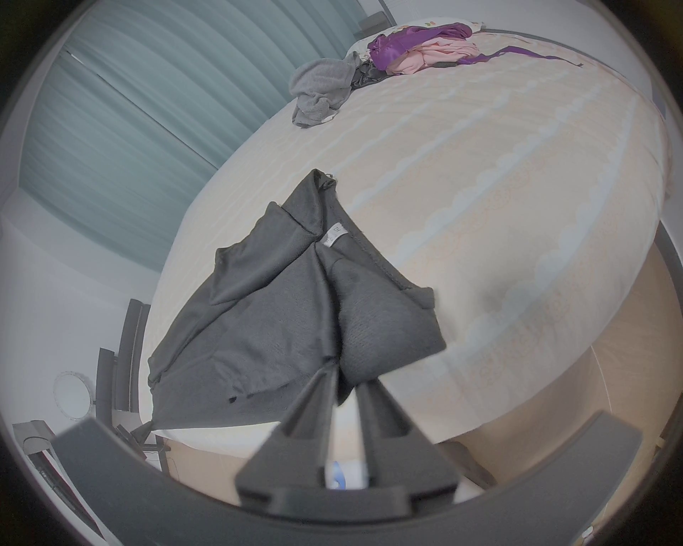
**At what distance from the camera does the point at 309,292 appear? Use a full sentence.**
Looking through the camera, the point at 309,292 is about 16.2 centimetres away.

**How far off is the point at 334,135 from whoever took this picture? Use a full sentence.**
The estimated depth of the point at 334,135 from the camera is 26.5 centimetres.

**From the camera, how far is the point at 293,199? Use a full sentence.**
The camera is separated from the point at 293,199 by 21.1 centimetres.

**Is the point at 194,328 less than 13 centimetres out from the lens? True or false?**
False

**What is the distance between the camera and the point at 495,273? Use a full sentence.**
The estimated depth of the point at 495,273 from the camera is 9.1 centimetres.

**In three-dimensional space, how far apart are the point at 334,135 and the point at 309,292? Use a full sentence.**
The point at 334,135 and the point at 309,292 are 26.8 centimetres apart.

